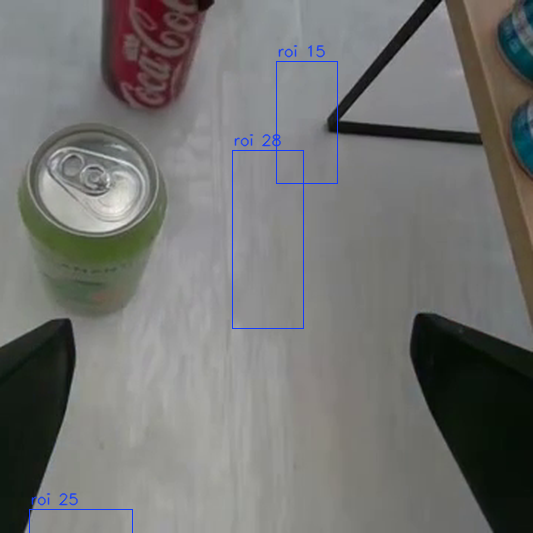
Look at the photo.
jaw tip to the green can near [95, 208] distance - 12.0 cm
